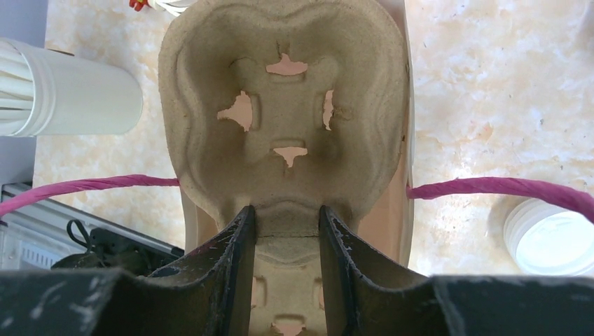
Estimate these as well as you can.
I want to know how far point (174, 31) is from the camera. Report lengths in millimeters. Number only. 114
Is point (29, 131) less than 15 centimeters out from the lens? no
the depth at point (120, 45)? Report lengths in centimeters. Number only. 46.0
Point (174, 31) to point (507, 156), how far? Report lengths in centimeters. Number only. 37.8
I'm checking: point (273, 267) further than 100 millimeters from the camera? yes
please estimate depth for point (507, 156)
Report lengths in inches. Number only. 13.8
